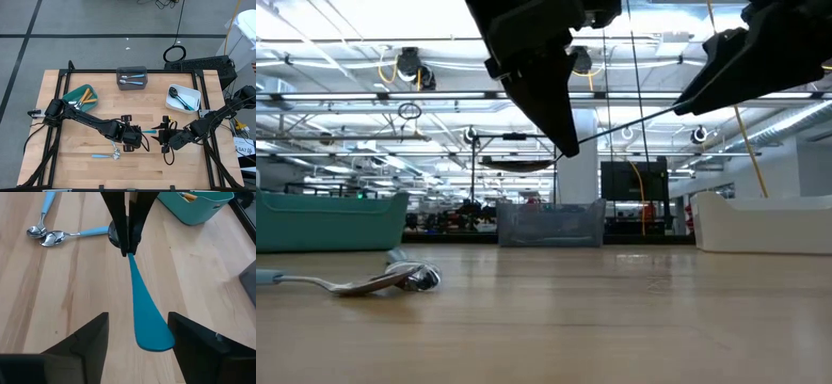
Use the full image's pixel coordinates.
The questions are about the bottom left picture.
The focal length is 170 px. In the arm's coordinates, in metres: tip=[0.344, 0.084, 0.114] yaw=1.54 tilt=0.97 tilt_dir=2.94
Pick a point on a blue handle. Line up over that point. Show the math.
Blue handle: at (148, 320)
Going straight down, the gripper lands at: (138, 317)
Offset right in the image ~ 0.003 m
Offset up in the image ~ -0.005 m
Image right, in the arm's axes = (cos(yaw), sin(yaw)) = (cos(1.54), sin(1.54)) = (0.031, 1.000)
Image up, in the arm's axes = (-sin(yaw), cos(yaw)) = (-1.000, 0.031)
Move = offset right * image right + offset up * image up = 0.003 * (0.031, 1.000) + (-0.005) * (-1.000, 0.031) = (0.005, 0.003) m
Target = tip + move = (0.344, 0.084) + (0.005, 0.003) = (0.349, 0.087) m
Distance to move = sqrt(0.005**2 + 0.003**2) = 0.006 m
Lined up before moving (within 0.02 m)? 0.006 < 0.02, so yes
